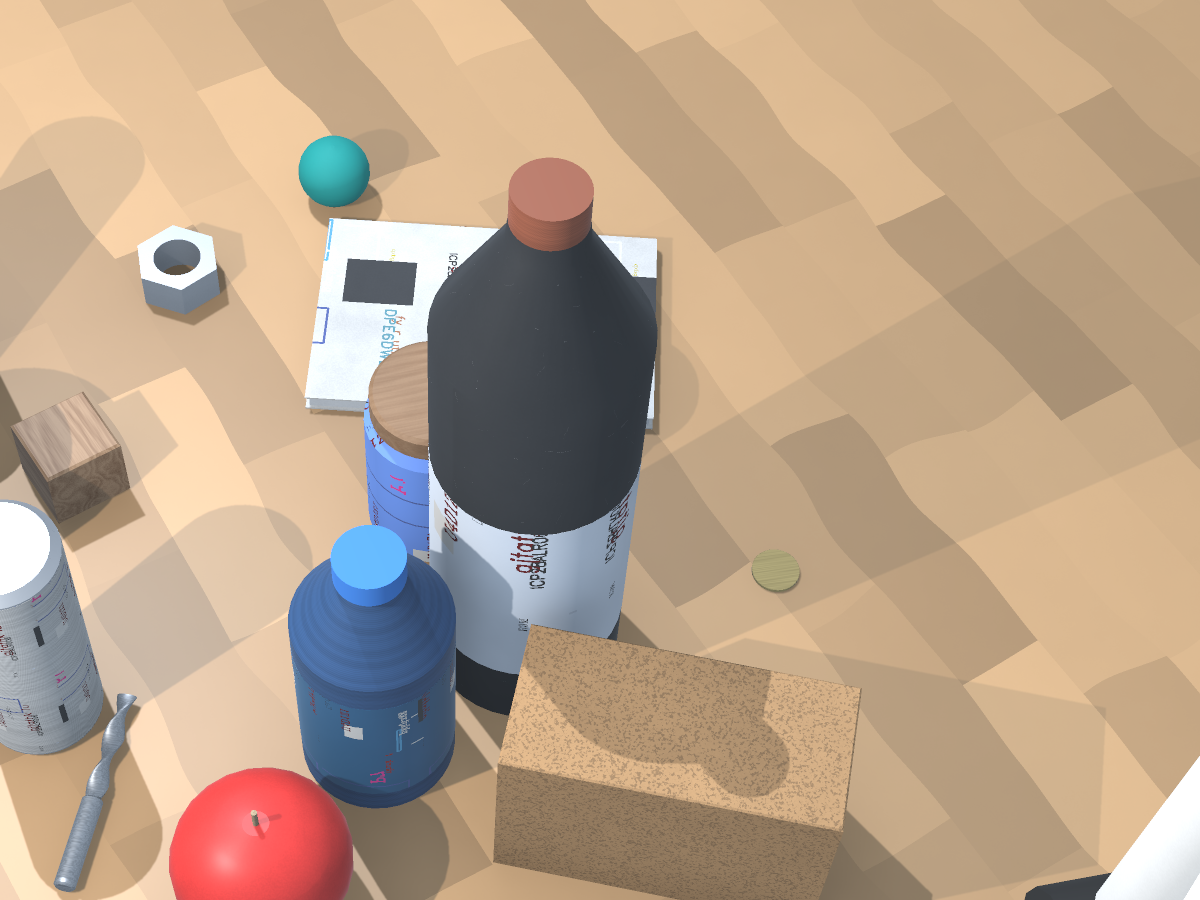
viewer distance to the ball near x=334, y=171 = 109.7 centimeters.
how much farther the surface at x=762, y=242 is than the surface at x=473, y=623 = 23.2 centimeters.
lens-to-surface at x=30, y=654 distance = 85.7 centimeters.
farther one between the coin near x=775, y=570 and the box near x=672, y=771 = The coin.
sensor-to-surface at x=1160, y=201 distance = 116.7 centimeters.
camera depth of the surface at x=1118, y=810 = 94.7 centimeters.
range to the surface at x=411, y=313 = 107.6 centimeters.
